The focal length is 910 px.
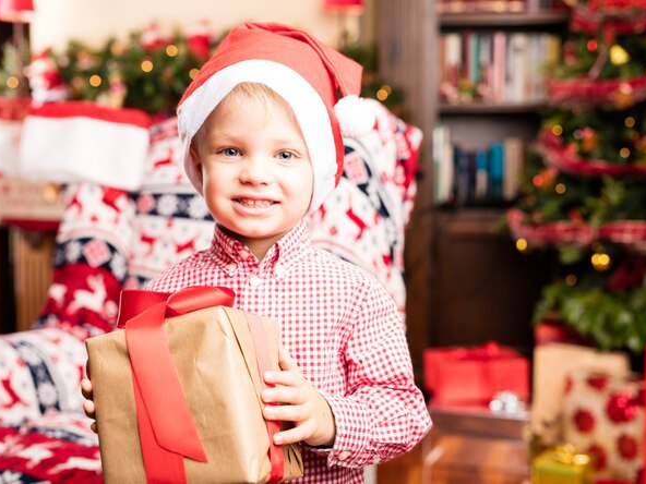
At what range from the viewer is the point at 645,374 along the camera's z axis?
9.58 feet

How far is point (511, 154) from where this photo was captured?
3.88m

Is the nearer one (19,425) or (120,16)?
(19,425)

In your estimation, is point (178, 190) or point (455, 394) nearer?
point (178, 190)

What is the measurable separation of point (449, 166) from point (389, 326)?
9.11 feet

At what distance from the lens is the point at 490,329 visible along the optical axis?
393 cm

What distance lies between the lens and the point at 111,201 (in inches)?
82.1

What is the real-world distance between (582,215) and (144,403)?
2.58 meters

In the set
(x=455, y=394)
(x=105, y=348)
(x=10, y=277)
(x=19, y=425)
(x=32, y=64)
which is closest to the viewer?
(x=105, y=348)

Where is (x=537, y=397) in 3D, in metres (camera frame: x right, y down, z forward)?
(0.72, 0.52, 3.05)

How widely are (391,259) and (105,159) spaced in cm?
70

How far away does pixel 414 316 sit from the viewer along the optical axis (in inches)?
148

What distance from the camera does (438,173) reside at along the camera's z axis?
12.5 feet

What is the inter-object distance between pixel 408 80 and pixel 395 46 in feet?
0.48

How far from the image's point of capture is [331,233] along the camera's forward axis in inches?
72.4

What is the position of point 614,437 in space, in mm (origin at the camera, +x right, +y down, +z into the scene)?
(851, 571, 2654)

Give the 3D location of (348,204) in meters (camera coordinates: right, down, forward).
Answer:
(0.05, -0.08, 1.86)

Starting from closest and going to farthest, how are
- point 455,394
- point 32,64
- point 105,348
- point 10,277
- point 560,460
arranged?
1. point 105,348
2. point 560,460
3. point 455,394
4. point 32,64
5. point 10,277

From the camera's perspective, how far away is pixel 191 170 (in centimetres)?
115

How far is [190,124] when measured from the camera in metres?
1.08

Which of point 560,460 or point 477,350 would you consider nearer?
point 560,460

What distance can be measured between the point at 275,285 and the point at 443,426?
186cm

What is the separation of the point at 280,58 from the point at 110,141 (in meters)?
1.14
